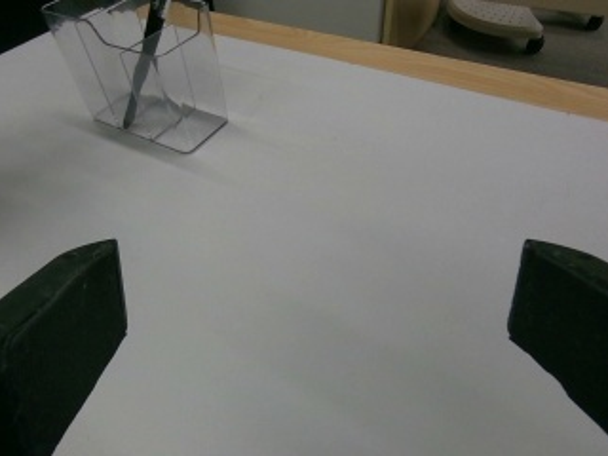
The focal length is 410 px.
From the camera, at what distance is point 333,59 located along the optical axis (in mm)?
438

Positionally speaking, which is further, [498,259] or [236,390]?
[498,259]

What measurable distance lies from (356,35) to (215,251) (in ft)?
4.666

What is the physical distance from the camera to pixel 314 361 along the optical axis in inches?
8.50

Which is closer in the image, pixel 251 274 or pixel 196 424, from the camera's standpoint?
pixel 196 424

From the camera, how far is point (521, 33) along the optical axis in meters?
1.580

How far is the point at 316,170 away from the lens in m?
0.318

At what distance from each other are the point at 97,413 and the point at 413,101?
339mm

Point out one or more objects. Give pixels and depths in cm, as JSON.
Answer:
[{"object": "holder", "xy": [135, 71], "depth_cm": 29.3}]

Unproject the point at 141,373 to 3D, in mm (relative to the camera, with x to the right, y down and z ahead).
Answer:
(-86, 77, 213)

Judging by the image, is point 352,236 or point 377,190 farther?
point 377,190

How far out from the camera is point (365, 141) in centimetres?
34.0

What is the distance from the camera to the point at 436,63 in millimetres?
461

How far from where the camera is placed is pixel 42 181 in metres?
0.321

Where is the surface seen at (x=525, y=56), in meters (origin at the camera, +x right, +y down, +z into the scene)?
(0.839, -0.655, 1.616)

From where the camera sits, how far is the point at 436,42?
1.729 metres

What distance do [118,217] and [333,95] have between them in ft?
0.729

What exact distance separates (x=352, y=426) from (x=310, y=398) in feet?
0.076
